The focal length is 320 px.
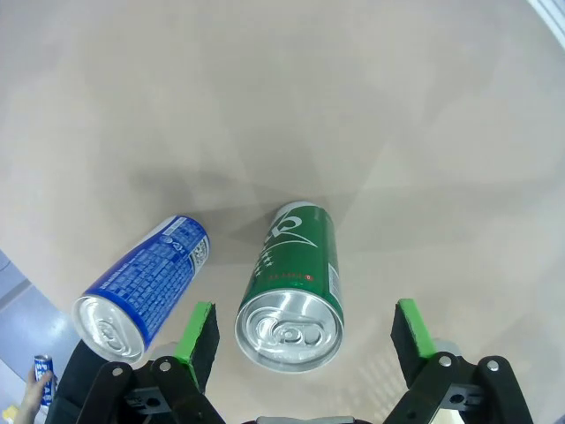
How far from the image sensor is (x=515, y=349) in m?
0.291

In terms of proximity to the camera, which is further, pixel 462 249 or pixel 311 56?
pixel 462 249

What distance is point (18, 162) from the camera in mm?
276

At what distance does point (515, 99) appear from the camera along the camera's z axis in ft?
0.676

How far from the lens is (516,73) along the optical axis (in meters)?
0.198

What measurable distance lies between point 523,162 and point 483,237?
0.077 meters

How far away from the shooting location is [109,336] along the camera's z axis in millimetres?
163

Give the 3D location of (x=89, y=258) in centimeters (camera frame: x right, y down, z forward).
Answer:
(-20.9, 4.4, 30.4)

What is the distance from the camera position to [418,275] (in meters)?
0.269

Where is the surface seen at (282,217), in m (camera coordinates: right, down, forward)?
(0.000, 0.000, 0.225)

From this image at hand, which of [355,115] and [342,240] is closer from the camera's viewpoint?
[355,115]

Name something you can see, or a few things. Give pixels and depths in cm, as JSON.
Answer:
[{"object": "green can", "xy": [296, 283], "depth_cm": 14.0}, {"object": "blue can", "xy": [151, 283], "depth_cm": 18.3}]

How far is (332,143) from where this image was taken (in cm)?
23.9

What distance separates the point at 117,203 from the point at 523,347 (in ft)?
1.588

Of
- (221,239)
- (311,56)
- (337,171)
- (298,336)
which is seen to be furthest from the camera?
(221,239)

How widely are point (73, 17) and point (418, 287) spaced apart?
420mm

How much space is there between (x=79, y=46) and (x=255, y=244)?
25.4 cm

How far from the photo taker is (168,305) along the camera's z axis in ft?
0.626
